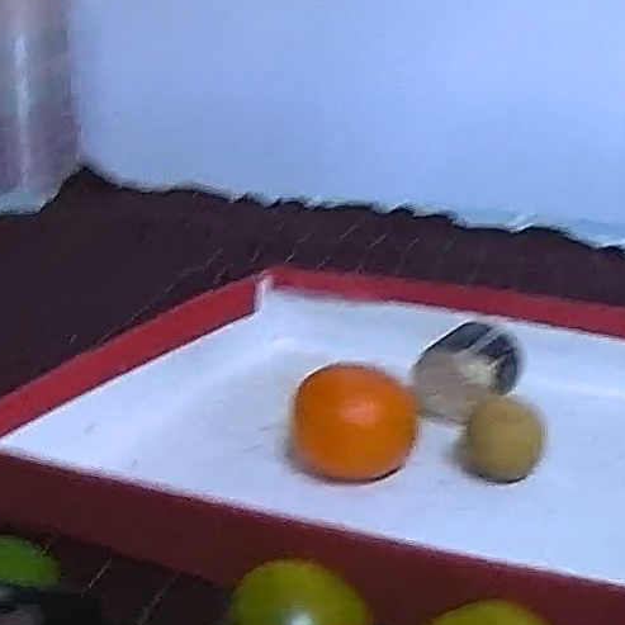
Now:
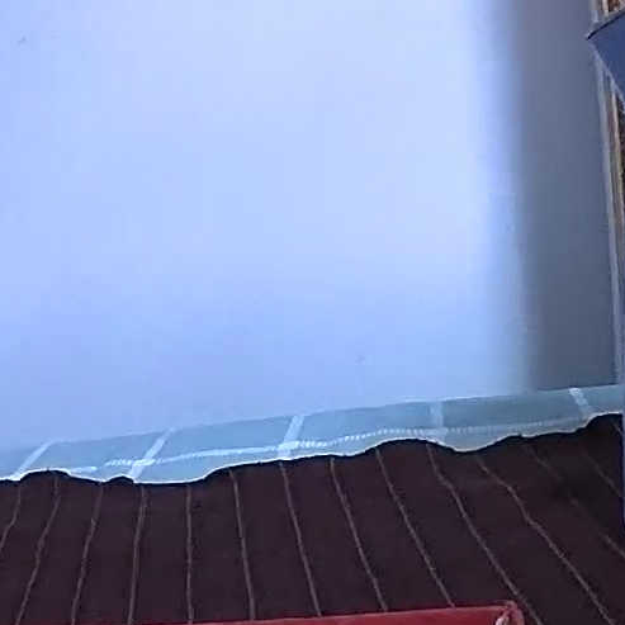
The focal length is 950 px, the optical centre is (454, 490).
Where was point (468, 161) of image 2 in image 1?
out of view
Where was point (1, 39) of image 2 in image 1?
out of view
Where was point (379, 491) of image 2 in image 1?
out of view
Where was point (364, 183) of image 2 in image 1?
out of view
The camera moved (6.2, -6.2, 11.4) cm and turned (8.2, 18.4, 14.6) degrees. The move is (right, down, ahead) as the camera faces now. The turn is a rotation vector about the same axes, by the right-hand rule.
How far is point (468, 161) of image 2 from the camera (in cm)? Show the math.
Same point in image 1: out of view, so can't triangulate
Depth ≈ 76.6 cm
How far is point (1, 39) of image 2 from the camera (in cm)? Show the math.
Same point in image 1: out of view, so can't triangulate
Depth ≈ 74.8 cm
